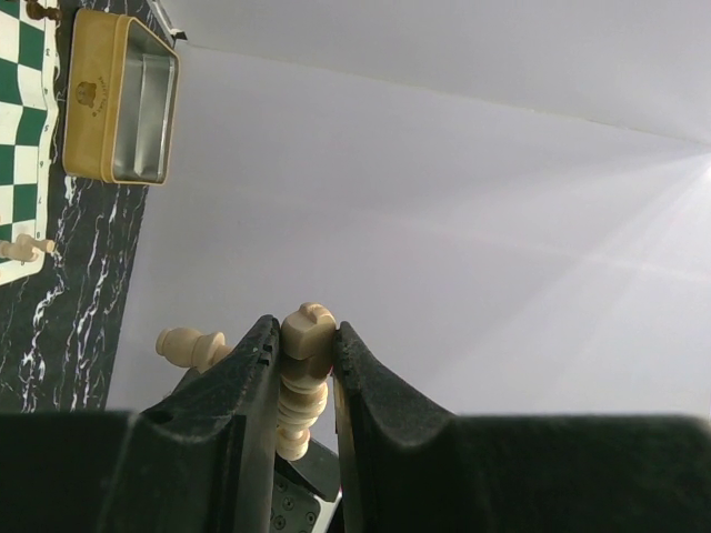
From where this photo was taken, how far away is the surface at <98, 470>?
2.9 cm
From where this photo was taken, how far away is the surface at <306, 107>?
83.8 cm
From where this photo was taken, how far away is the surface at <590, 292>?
84.6 cm
